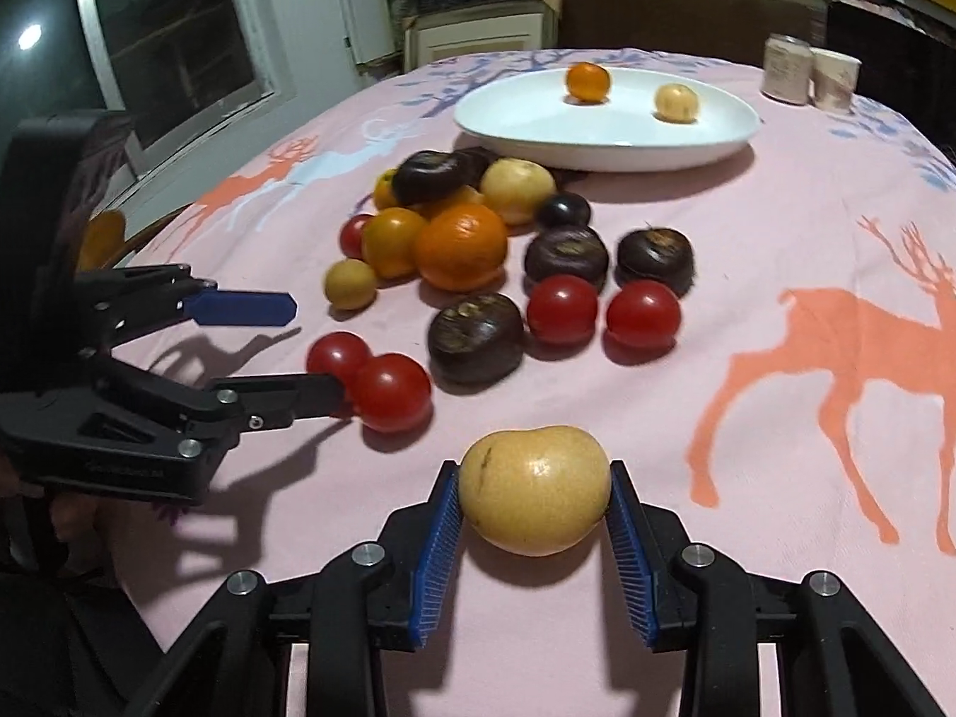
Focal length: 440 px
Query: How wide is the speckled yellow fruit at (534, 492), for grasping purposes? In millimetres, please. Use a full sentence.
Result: In reality, the speckled yellow fruit at (534, 492) is 37 millimeters wide.
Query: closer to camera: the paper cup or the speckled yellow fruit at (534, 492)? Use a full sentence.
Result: Between the paper cup and the speckled yellow fruit at (534, 492), the lens is nearest to the speckled yellow fruit.
